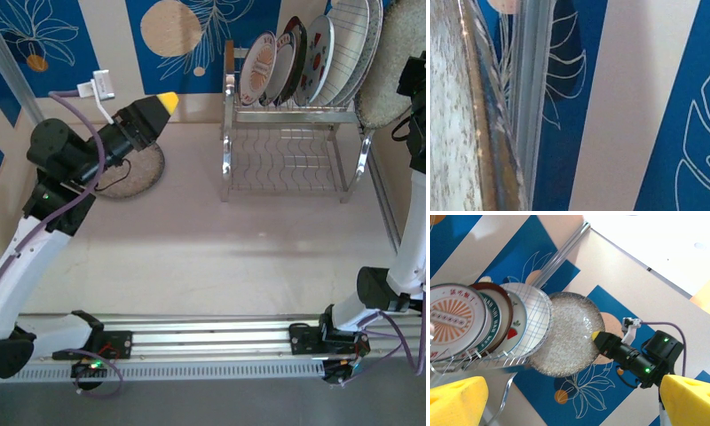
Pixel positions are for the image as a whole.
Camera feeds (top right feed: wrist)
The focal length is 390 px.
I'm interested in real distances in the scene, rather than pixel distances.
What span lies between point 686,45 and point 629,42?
0.069m

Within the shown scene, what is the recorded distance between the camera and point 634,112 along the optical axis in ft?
1.319

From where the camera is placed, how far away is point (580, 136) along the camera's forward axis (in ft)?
1.610

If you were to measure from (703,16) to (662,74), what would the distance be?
61 mm

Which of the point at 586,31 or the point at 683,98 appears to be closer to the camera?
the point at 683,98

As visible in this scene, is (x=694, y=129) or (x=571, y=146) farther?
(x=571, y=146)

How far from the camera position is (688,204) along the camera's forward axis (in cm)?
35.1

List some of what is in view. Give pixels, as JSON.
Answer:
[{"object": "speckled grey round plate", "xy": [431, 167]}]

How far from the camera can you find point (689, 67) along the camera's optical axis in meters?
0.339

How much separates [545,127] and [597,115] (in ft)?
0.422

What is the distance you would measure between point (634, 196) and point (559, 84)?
18.0 cm

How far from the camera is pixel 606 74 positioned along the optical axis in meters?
0.433

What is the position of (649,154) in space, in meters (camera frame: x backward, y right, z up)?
(-0.388, 0.076, -0.048)

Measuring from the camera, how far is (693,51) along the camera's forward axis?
0.334 metres

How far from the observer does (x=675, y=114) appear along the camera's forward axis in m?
0.356

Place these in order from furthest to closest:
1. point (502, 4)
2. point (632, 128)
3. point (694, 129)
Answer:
point (502, 4) → point (632, 128) → point (694, 129)

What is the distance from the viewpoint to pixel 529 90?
551mm

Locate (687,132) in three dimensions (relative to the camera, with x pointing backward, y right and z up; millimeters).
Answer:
(-347, 99, -24)
